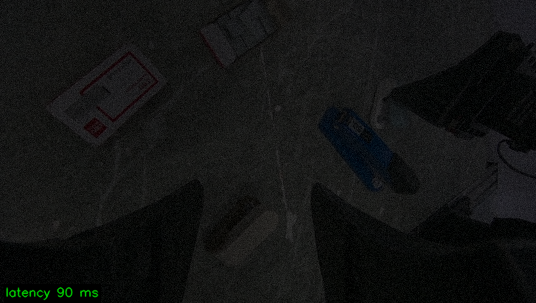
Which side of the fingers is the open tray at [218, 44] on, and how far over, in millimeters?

About 35 mm to the left, I think.

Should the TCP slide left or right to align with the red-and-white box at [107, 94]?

Left, that's it.

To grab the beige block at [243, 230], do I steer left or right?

My answer: left.

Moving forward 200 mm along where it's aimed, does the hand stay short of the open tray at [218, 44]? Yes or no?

No.

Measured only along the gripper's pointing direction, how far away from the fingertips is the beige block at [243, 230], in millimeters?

The beige block at [243, 230] is 14 mm ahead.

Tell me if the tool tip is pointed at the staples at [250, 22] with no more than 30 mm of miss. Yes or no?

Yes.

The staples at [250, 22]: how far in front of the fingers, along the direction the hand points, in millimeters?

Approximately 160 mm.

